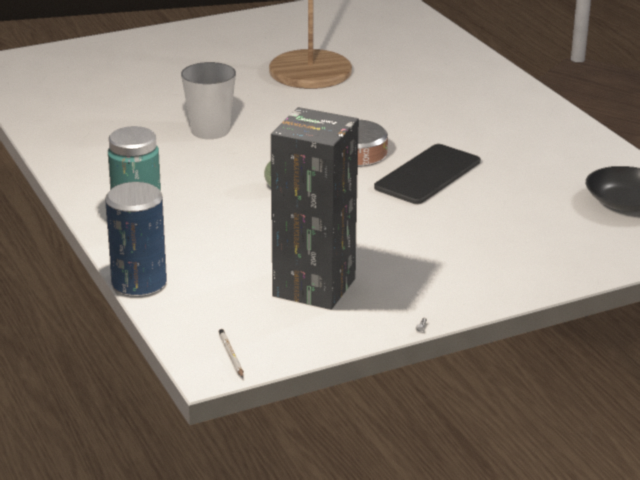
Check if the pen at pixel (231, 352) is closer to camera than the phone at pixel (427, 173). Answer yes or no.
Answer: Yes
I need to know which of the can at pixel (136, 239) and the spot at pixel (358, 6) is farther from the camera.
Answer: The spot at pixel (358, 6)
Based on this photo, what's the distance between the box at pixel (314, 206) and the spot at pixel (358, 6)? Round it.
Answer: 1.0 meters
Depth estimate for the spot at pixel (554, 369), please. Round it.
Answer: 2.9 meters
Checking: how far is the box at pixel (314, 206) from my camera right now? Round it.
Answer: 1.7 meters
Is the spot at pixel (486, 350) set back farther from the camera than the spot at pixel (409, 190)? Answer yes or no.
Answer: Yes
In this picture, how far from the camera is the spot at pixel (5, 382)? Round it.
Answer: 2.9 meters
